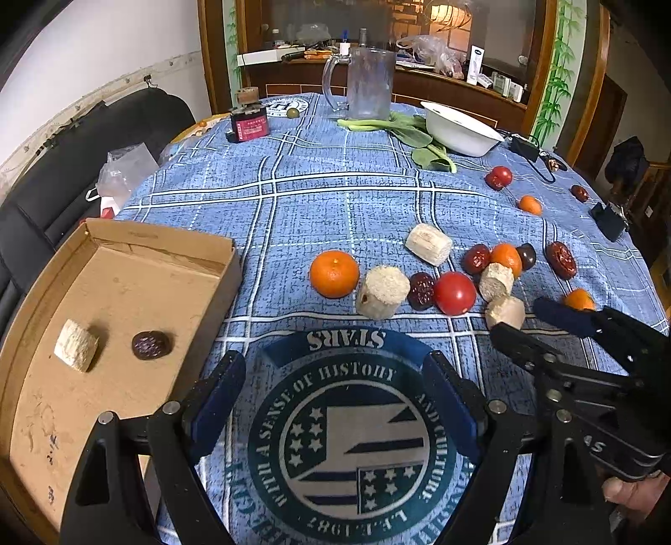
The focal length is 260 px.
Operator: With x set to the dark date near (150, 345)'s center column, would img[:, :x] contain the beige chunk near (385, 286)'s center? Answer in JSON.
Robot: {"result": "no"}
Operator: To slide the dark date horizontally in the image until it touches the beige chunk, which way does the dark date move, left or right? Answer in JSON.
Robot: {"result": "right"}
